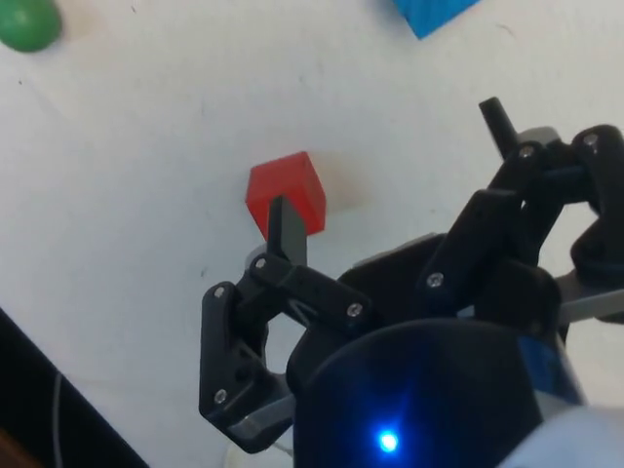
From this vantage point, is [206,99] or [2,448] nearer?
[206,99]

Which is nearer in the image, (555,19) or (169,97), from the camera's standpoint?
(555,19)

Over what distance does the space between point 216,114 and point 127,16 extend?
92 millimetres

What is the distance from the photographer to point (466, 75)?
436 millimetres

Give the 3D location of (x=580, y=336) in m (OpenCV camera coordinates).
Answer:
(0.272, 0.094, 0.611)

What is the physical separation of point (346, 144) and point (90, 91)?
0.662ft

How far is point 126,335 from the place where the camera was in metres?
0.639

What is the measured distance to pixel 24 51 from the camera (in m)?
0.404

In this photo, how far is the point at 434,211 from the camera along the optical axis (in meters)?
0.515

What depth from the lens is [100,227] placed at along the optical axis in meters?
0.544

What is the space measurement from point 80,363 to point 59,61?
1.190ft

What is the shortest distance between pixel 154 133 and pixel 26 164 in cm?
11.9

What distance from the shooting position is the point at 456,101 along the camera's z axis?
449 millimetres

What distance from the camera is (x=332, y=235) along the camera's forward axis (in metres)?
0.537

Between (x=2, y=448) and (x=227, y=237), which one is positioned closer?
(x=227, y=237)

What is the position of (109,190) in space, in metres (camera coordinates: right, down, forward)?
(-0.177, -0.047, 0.517)

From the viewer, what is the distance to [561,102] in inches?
17.59
